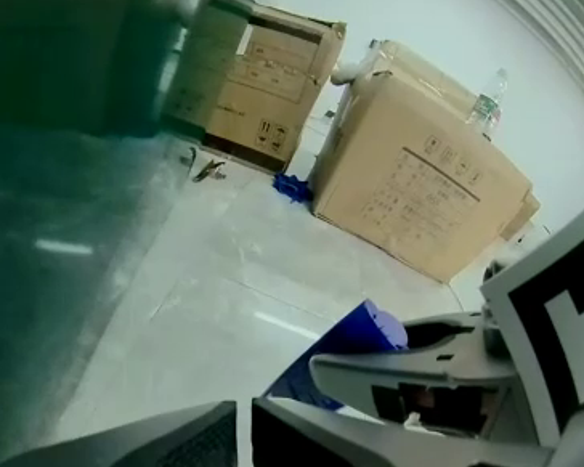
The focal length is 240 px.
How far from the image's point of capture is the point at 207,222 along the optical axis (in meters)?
0.576

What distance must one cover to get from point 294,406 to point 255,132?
0.888 m

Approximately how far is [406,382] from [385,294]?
593mm

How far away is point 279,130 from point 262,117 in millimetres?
74

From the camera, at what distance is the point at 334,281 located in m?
0.601

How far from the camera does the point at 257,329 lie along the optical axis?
40.5 centimetres

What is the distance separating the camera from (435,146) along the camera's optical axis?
0.630 meters

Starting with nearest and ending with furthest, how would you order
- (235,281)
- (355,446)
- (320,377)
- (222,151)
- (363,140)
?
(355,446) → (320,377) → (235,281) → (363,140) → (222,151)

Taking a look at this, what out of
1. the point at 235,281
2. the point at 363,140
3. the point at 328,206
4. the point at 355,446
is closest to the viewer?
the point at 355,446

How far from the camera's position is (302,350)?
41.1 centimetres

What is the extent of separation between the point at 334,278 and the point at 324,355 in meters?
0.466

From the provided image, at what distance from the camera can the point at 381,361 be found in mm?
123

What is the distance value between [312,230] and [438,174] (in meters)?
0.396

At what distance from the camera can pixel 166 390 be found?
0.259m

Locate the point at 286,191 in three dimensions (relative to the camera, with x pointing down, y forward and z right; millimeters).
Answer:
(-145, 859, -18)

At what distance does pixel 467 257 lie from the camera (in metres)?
0.771

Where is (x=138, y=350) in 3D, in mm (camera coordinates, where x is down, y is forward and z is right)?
(169, 283, -224)

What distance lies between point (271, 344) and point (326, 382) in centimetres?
27.6

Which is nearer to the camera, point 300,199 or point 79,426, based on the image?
point 79,426

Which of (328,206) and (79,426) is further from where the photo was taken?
(328,206)

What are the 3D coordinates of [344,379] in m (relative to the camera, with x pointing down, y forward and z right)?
(0.086, 0.131, 0.035)

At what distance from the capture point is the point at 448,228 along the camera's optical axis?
737mm

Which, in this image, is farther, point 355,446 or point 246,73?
point 246,73
